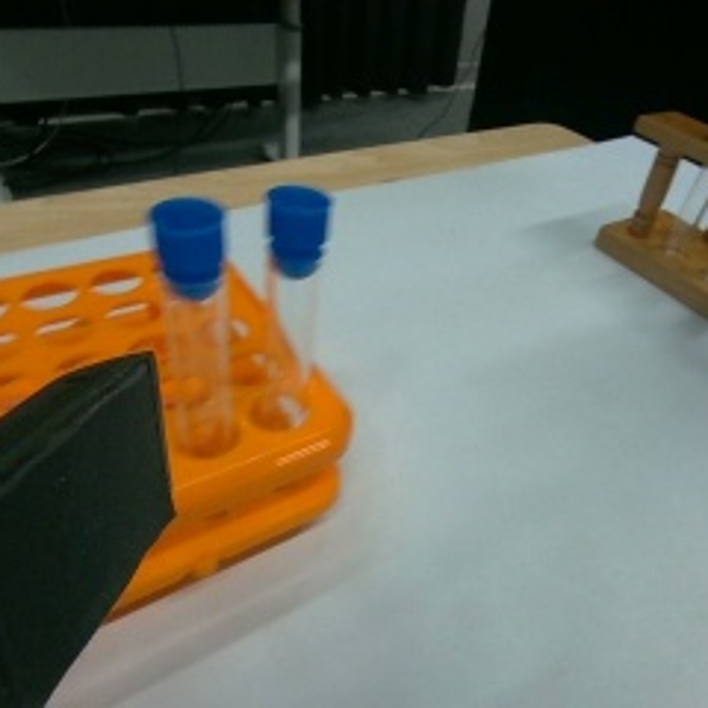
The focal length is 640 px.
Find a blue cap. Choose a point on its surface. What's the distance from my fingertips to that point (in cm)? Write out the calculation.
Where the fingertips would meet: at (478, 392), depth ≈ 11.2 cm
Blue cap: at (187, 216), depth ≈ 13.8 cm
Ahead = object depth − fingertip depth = 13.8 − 11.2 = 2.6 cm
Right of the fingertips ≈ -6.0 cm
Down from the fingertips ≈ -3.6 cm
Distance = √(ahead² + right² + down²) = √(2.6² + (-6.0)² + (-3.6)²) = 7.5 cm
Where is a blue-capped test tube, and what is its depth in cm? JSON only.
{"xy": [299, 205], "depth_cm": 15.4}
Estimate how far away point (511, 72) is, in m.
1.431
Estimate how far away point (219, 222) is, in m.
0.138
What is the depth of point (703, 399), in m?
0.306
